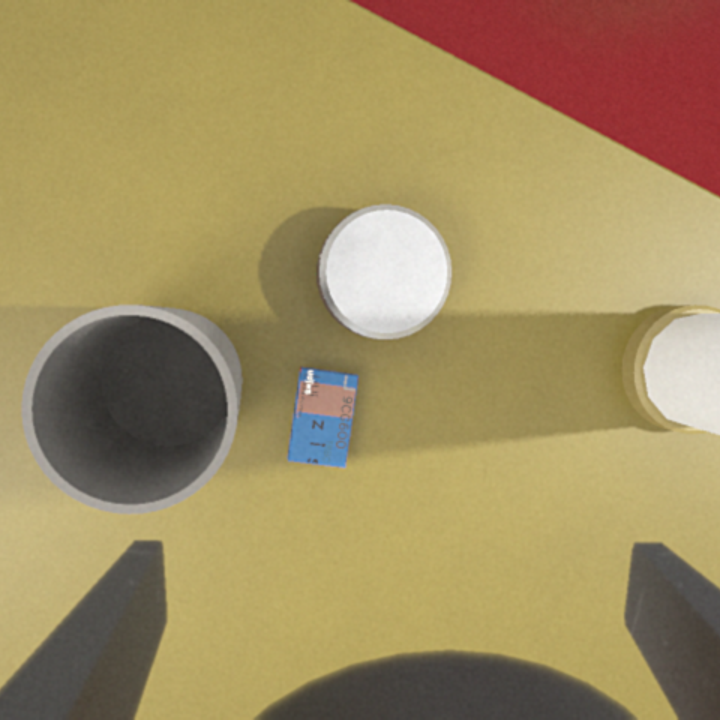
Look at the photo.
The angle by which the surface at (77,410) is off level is 90 degrees.
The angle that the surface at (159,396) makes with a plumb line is 90 degrees.
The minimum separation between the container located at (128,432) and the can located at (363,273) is 0.066m.
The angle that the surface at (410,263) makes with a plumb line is 90 degrees.
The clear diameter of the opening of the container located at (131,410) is 0.088m.
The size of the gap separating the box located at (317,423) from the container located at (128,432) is 0.037m.
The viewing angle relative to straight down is 9 degrees.
